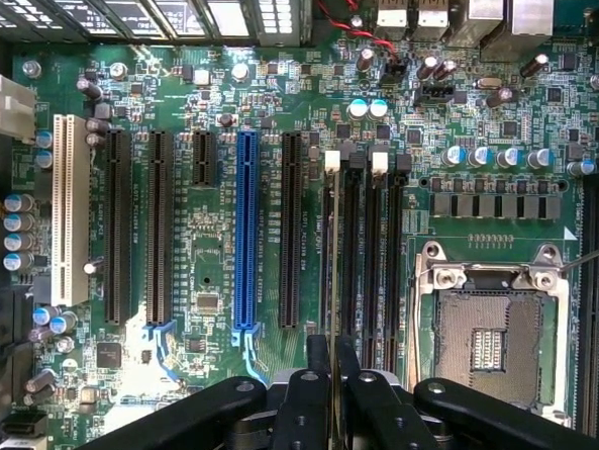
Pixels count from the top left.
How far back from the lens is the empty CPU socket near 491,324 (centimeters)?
Roughly 18.9 cm
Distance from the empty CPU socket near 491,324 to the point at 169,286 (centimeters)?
Roughly 15.5 cm
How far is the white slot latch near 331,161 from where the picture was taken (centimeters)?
Roughly 17.2 cm
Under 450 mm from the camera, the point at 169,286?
Yes
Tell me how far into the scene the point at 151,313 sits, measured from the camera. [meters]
Roughly 0.184 m
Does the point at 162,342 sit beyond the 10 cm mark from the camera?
Yes
